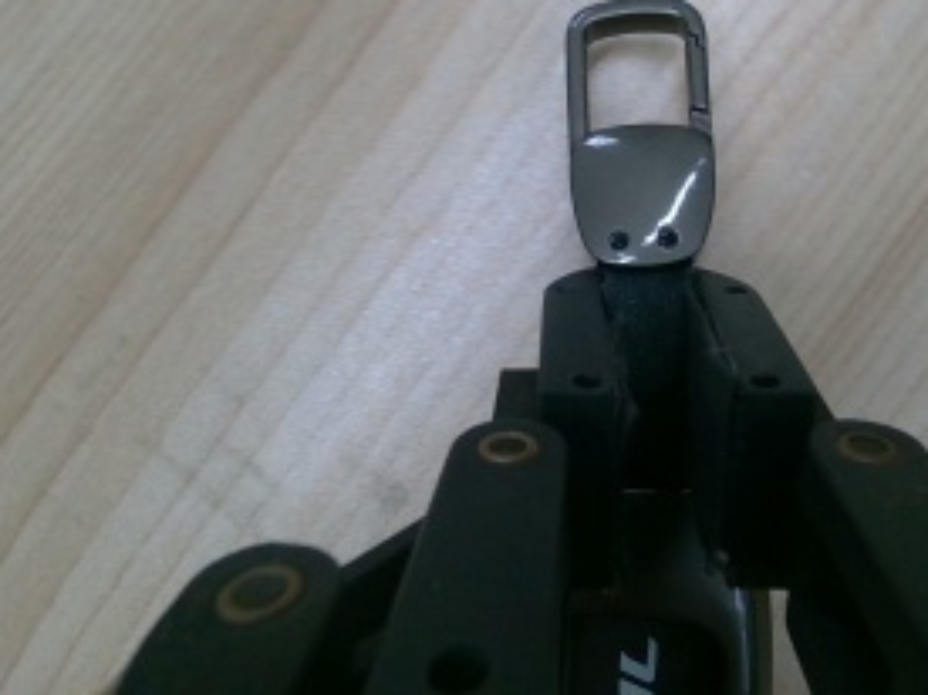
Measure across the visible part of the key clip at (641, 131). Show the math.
True span ≈ 1.8 cm
Edge pixels: (572, 135), (710, 128)
Apparent span = √((710 - 572)² + (135 - 128)²) = 138 px
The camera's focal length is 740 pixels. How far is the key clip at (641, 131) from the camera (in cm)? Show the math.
Depth = focal length · true span / apparent span = 740 · 1.8 / 138 = 9.7 cm
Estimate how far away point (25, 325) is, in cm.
12.7
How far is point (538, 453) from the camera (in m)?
0.07
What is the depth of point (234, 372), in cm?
12.5
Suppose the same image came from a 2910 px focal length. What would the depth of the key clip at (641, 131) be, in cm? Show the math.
Depth = focal length · true span / apparent span = 2910 · 1.8 / 138 = 38.0 cm
